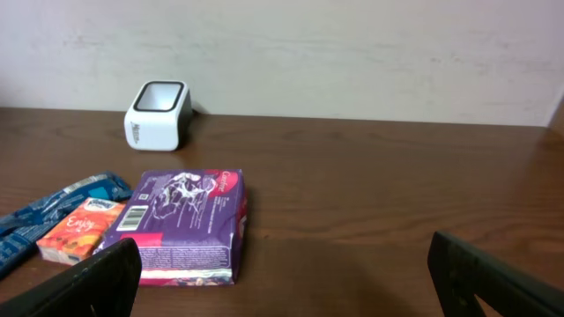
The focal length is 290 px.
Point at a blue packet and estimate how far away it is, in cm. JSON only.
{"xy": [26, 224], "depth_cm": 29.4}
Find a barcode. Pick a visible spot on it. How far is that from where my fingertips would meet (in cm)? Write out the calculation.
Where the fingertips would meet: pixel (278, 262), depth ≈ 9.5 cm
Barcode: pixel (129, 223), depth ≈ 25.8 cm
Ahead = object depth - fingertip depth = 25.8 - 9.5 = 16.3 cm
Right of the fingertips ≈ -13.6 cm
Down from the fingertips ≈ 2.5 cm
Straight-line distance = sqrt(ahead^2 + right^2 + down^2) = sqrt(16.3^2 + (-13.6)^2 + 2.5^2) = 21.4 cm
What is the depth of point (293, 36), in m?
0.53
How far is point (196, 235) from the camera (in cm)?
24.8
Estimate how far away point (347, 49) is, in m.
0.53
